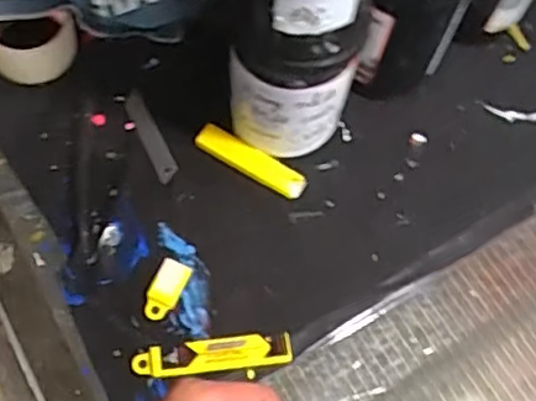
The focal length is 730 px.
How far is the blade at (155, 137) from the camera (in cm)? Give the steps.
Opposite edges: (129, 92), (172, 180)
True size: about 9.1 cm
Size in pixels = sqrt((172 - 129)^2 + (180 - 92)^2) = 98 px
Depth = focal length * true size / size in pixels = 730 * 9.1 / 98 = 67.8 cm
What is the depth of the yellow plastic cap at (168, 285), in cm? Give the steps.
Opposite edges: (180, 262), (150, 320)
True size: about 5.6 cm
Size in pixels = sqrt((180 - 150)^2 + (320 - 262)^2) = 65 px
Depth = focal length * true size / size in pixels = 730 * 5.6 / 65 = 62.9 cm
